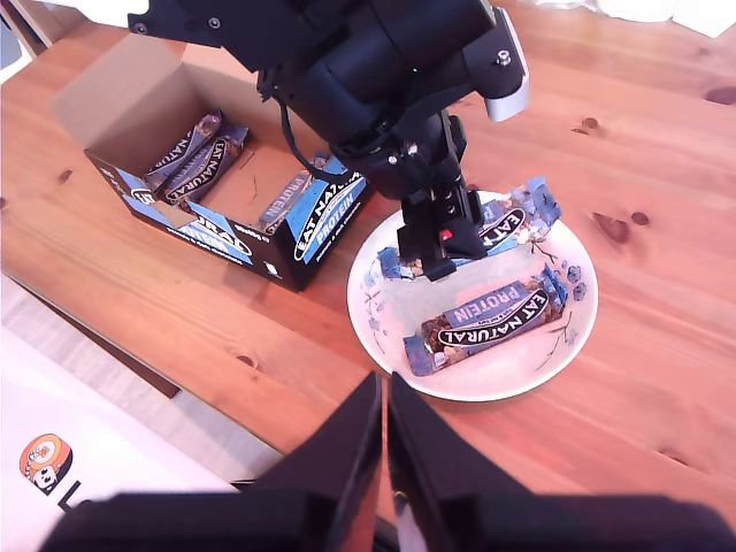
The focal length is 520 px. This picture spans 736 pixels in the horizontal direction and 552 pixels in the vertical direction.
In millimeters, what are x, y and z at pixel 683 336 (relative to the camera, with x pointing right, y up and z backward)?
(237, -44, -403)

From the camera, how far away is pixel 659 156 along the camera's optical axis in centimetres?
50.3

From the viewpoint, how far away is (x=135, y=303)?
19.38 inches

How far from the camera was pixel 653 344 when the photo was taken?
403 millimetres

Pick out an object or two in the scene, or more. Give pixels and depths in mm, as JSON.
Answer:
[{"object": "wooden table", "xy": [644, 392], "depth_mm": 384}]

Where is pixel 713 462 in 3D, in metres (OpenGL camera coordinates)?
(0.228, -0.124, -0.352)

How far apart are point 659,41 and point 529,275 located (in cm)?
36.6

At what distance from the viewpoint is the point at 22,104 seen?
70.3cm

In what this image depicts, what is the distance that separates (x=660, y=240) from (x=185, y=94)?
50.1 centimetres

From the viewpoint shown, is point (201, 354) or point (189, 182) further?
point (189, 182)

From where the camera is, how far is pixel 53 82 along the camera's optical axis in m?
0.723

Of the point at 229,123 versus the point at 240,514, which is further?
the point at 229,123

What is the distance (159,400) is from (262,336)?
865mm

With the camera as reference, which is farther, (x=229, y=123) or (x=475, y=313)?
(x=229, y=123)

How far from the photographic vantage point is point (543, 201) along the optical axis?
38.4 centimetres

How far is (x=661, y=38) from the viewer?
0.598 meters

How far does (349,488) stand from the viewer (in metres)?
0.080

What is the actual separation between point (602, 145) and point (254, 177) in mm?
358
